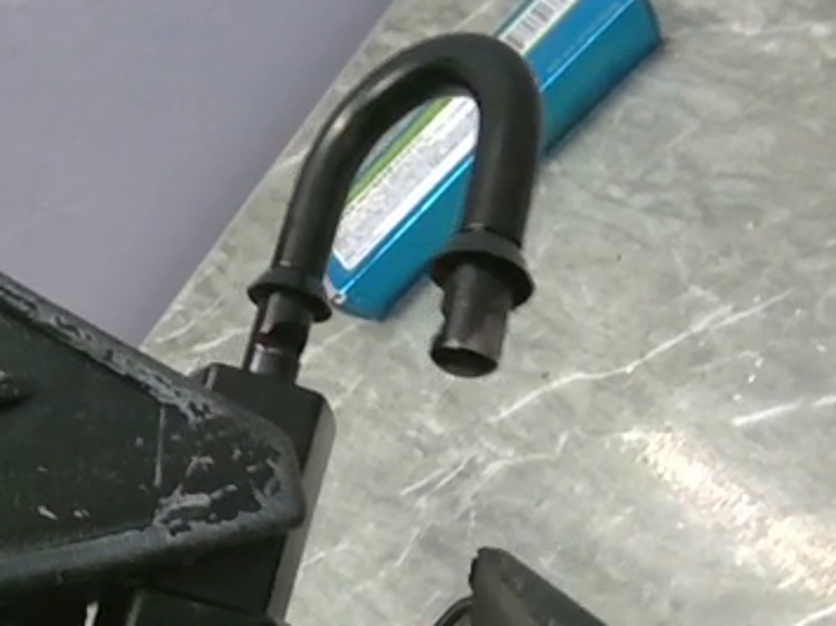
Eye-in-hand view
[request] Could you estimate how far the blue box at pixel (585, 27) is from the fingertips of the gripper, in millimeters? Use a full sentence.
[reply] The straight-line distance between the gripper tips and the blue box at pixel (585, 27) is 356 mm.
